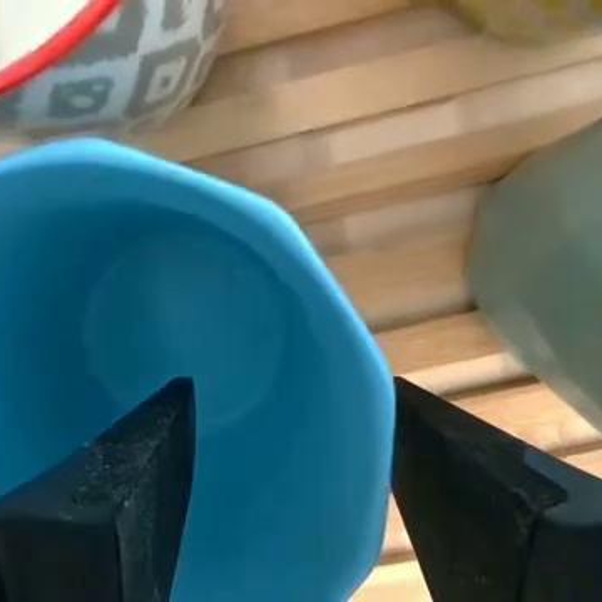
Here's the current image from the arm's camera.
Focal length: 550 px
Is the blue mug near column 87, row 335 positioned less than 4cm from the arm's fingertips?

nope

